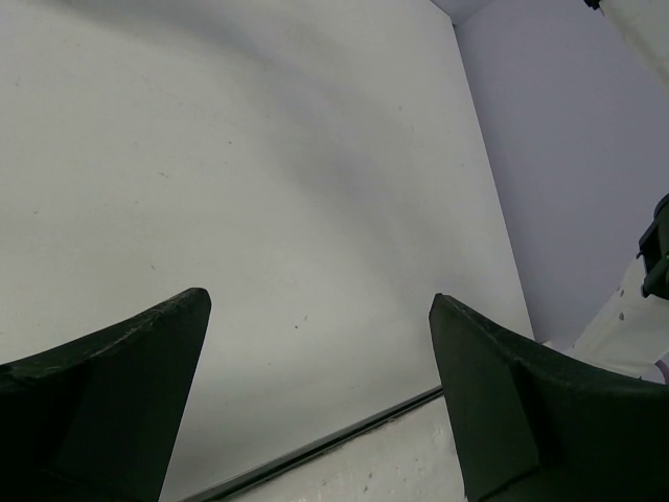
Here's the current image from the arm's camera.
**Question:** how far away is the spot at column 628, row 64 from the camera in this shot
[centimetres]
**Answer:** ~69.5 cm.

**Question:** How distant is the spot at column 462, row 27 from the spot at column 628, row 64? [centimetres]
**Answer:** ~35.0 cm.

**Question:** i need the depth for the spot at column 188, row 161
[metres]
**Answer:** ~0.344 m.

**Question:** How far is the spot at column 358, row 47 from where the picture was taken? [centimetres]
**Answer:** ~57.6 cm.

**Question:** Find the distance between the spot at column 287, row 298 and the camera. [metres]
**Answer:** ~0.382 m.

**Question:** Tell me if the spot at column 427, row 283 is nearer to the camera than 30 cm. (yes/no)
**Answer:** No.

